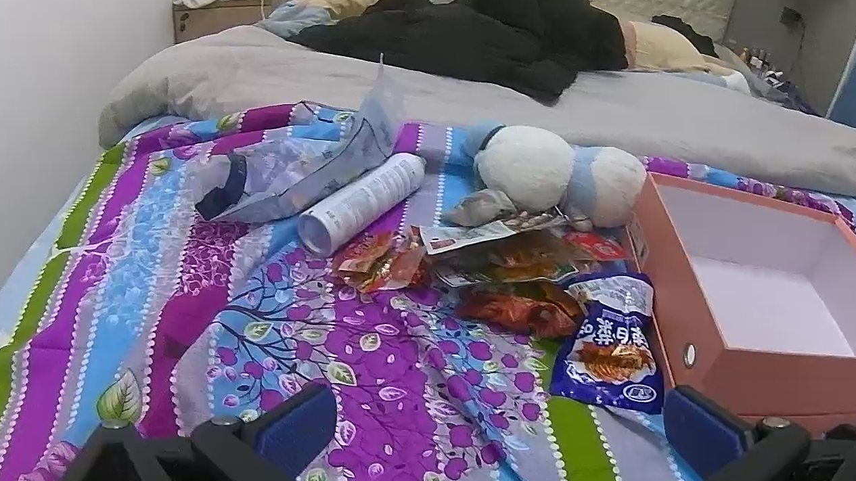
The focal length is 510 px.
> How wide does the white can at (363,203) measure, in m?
0.054 metres
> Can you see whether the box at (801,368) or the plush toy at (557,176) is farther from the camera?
the plush toy
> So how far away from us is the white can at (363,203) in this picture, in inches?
23.3 inches
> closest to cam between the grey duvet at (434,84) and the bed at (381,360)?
the bed
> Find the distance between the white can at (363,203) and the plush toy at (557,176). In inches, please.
9.9 inches
